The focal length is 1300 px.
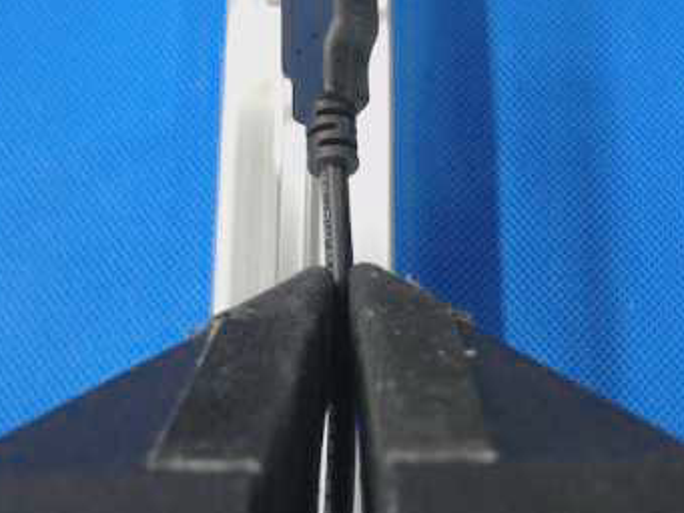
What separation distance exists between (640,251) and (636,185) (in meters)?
0.014

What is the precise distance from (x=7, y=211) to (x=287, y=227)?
58 millimetres

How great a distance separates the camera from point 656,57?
26.6 cm

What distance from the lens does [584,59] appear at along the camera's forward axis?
10.43 inches

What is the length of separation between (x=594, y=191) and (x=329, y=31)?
0.099 meters

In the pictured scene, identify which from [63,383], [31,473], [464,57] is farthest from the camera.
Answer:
[464,57]

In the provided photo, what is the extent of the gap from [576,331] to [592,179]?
0.106 feet

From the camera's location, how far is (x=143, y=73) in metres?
0.260

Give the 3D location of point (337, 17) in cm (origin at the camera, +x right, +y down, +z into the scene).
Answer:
(-0.1, -3.1, 16.8)

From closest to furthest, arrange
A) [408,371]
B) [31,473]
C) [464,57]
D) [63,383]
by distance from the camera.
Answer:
[31,473], [408,371], [63,383], [464,57]

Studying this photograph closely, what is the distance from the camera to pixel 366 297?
13.7cm

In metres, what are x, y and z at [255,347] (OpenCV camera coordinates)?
(-0.008, 0.008, 0.116)

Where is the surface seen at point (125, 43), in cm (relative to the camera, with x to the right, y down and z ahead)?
(-4.4, -4.3, 26.3)

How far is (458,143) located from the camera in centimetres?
25.6

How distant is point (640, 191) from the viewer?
252 mm

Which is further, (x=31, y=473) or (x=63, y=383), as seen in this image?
(x=63, y=383)

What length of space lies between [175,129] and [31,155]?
28 millimetres

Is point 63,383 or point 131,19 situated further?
point 131,19

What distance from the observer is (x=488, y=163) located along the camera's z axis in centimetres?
25.4

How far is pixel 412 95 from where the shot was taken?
0.260 m

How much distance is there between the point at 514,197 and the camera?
251 millimetres

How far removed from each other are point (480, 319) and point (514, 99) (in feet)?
0.159

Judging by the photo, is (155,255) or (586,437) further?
(155,255)
